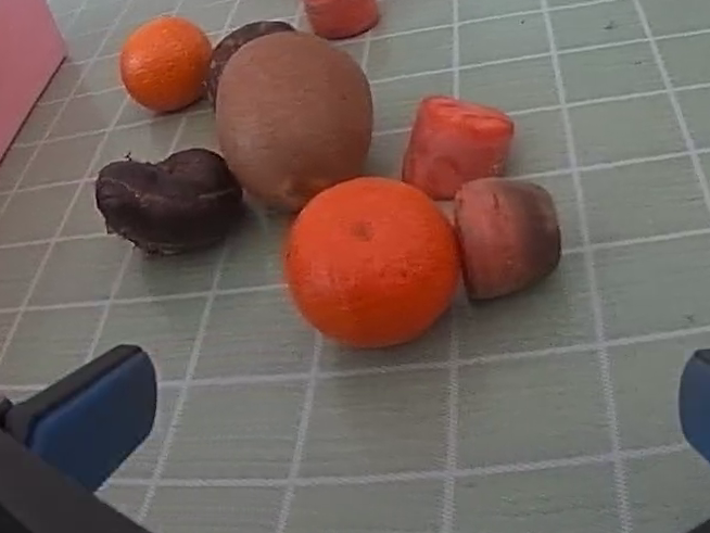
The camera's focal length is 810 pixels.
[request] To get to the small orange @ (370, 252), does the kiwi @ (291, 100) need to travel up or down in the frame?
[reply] Down.
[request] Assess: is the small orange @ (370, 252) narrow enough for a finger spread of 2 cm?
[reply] No.
